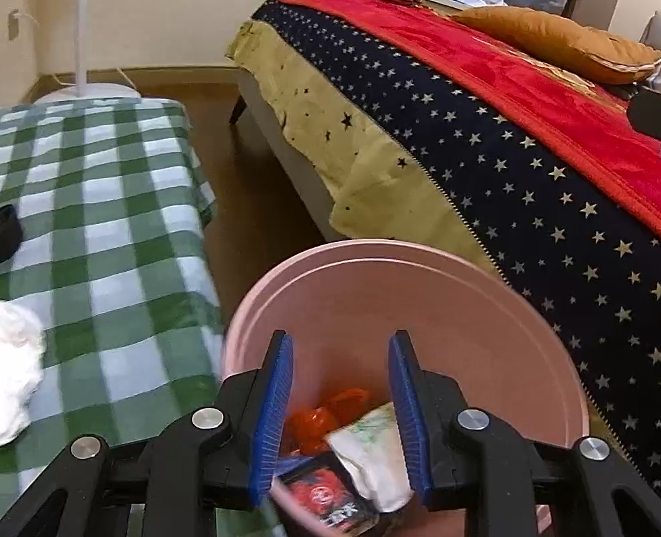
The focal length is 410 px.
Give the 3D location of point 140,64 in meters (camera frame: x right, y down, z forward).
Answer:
(-0.696, -0.723, 1.234)

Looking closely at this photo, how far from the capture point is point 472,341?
345mm

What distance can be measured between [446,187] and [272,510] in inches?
12.32

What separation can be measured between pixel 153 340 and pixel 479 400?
0.29m

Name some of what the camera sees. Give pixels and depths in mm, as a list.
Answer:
- checked table [109, 218]: 272 mm
- pink bin [508, 312]: 318 mm

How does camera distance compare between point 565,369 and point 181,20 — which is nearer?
point 565,369

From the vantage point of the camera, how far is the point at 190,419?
7.7 centimetres

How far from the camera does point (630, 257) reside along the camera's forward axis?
223 mm

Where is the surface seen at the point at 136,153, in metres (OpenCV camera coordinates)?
(-0.182, -0.105, 0.341)

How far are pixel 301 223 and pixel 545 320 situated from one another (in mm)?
698

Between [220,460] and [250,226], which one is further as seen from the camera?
[250,226]

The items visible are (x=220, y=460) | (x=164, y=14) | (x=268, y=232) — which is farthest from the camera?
(x=164, y=14)

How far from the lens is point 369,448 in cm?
36.8

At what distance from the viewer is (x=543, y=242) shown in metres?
0.29

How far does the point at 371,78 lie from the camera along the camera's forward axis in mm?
473

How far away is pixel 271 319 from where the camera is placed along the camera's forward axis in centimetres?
28.7

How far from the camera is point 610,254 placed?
237 mm

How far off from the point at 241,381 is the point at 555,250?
0.888 feet
